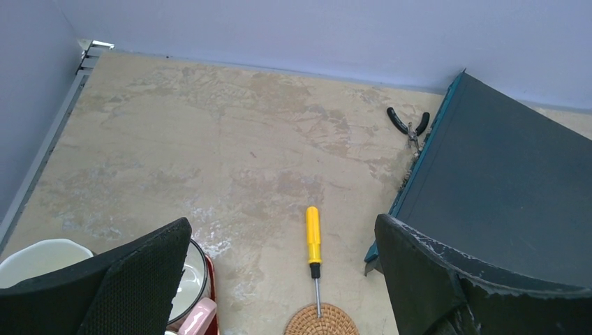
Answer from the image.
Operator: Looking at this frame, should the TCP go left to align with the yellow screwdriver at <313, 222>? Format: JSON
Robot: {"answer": false}
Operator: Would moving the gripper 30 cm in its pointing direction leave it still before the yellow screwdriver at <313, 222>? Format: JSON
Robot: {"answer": false}
